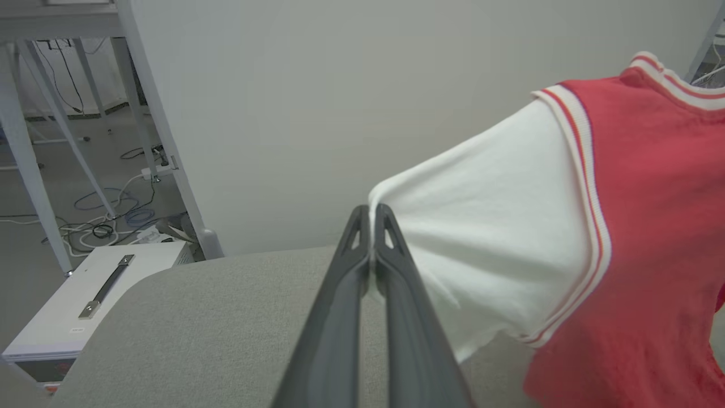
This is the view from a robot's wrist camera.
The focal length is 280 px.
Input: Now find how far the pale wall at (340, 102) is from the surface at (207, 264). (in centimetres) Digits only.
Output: 40.8
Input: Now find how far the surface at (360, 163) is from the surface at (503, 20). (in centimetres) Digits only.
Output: 40.8
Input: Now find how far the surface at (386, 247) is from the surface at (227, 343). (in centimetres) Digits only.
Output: 36.8
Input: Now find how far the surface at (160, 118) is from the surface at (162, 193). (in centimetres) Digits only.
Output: 97.7
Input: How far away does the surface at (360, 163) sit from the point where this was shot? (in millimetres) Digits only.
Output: 668
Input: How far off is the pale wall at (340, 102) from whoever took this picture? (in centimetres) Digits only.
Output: 58.3
